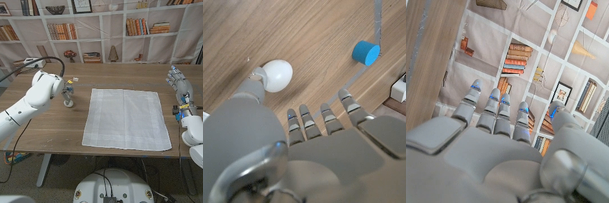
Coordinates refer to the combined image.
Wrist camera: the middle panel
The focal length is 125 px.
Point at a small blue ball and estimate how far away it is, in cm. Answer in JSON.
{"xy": [366, 53], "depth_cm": 25.6}
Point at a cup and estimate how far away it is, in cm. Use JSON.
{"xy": [277, 75], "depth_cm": 18.0}
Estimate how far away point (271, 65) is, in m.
0.18
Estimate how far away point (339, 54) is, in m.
0.27
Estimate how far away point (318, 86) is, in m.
0.29
